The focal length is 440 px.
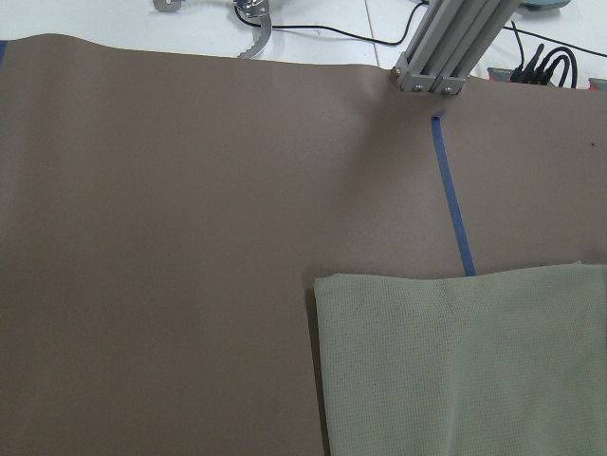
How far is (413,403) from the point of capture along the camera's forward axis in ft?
1.041

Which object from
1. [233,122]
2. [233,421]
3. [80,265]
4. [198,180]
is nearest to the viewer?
[233,421]

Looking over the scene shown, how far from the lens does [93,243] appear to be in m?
0.324

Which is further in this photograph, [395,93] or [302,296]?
[395,93]

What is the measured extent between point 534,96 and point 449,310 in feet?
0.934

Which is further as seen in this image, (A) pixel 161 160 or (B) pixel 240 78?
(B) pixel 240 78

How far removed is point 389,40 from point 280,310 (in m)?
0.473

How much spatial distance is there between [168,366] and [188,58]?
0.278 m

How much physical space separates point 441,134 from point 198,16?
360 millimetres

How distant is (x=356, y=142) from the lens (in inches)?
16.17

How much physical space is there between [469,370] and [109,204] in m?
0.303

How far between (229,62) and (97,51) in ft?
0.388

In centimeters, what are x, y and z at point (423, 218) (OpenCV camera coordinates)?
(10.6, -1.1, 39.0)

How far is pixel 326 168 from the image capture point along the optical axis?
0.392 meters

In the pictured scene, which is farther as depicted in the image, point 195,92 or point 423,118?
point 423,118

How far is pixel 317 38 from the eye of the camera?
1.998 feet

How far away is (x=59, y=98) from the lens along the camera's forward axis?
1.209ft

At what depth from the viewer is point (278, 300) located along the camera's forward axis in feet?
1.095

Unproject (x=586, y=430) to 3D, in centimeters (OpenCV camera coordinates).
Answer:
(21.6, 15.3, 33.4)

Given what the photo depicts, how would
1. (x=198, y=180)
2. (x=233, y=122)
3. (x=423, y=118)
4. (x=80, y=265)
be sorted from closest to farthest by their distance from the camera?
(x=80, y=265) < (x=198, y=180) < (x=233, y=122) < (x=423, y=118)

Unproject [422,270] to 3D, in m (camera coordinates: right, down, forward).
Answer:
(0.099, 0.033, 0.368)

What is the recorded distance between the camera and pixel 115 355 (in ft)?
0.971

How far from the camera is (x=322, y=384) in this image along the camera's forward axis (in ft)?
1.026
